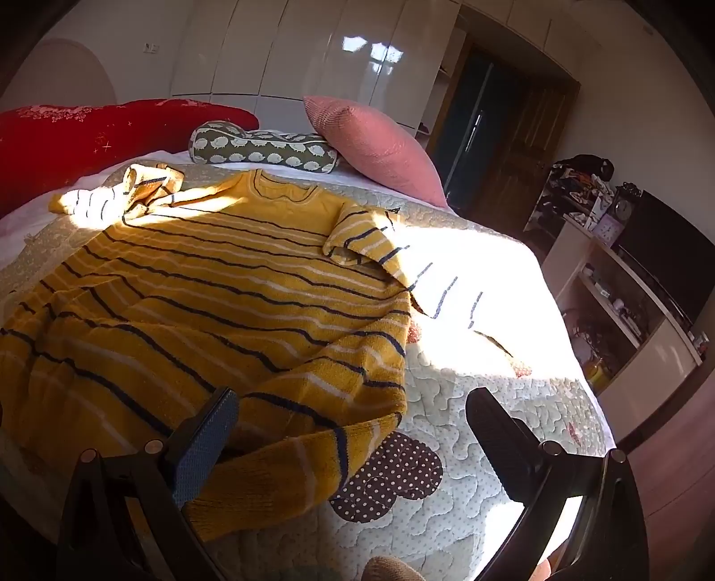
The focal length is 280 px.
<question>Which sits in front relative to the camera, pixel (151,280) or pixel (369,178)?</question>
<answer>Pixel (151,280)</answer>
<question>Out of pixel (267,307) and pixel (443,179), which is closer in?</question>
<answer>Pixel (267,307)</answer>
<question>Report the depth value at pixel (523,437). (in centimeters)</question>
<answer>6.9 cm</answer>
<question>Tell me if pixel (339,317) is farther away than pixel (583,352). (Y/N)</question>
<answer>N</answer>
